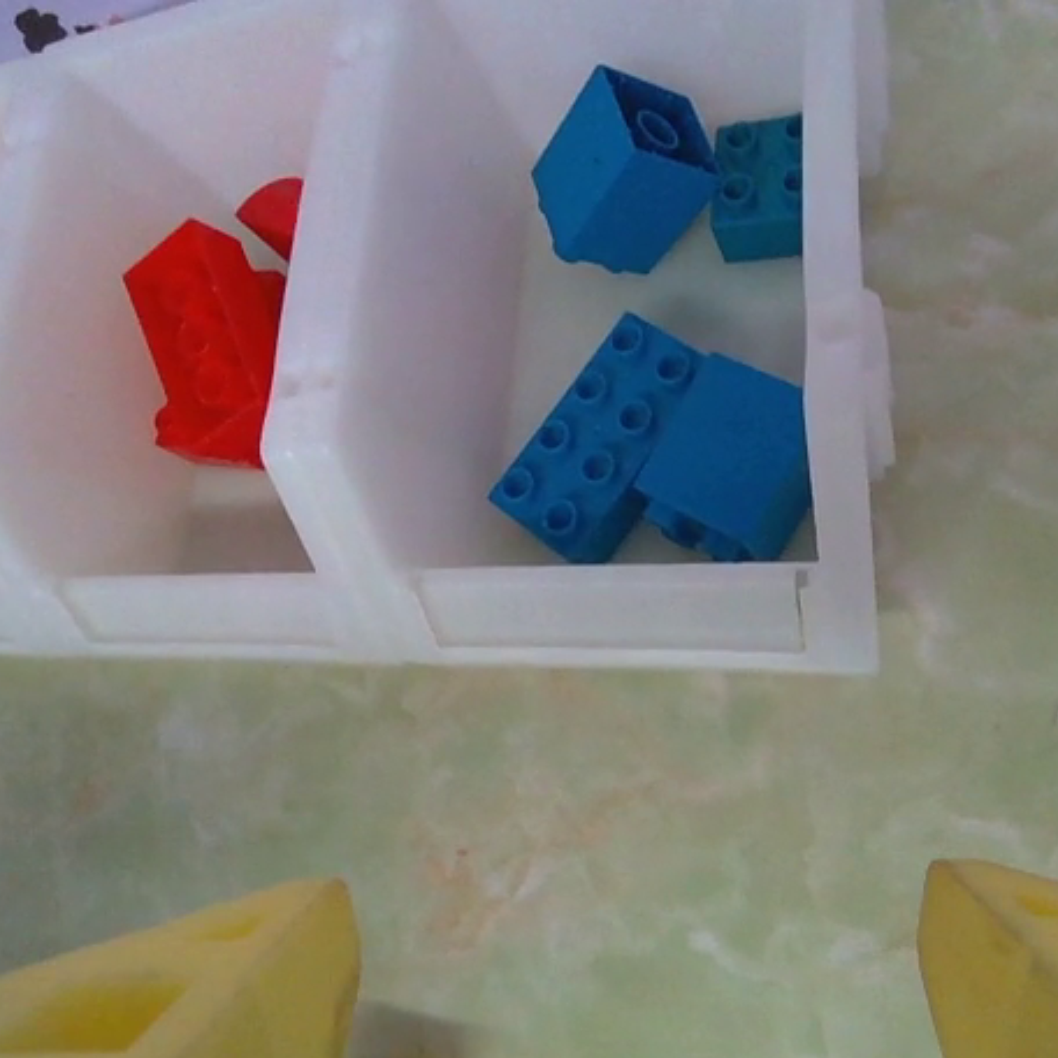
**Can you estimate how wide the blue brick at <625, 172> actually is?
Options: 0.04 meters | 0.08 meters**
0.04 meters

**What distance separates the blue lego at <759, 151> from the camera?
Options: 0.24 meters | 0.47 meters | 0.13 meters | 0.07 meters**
0.24 meters

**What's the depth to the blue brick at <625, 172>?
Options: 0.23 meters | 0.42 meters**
0.23 meters

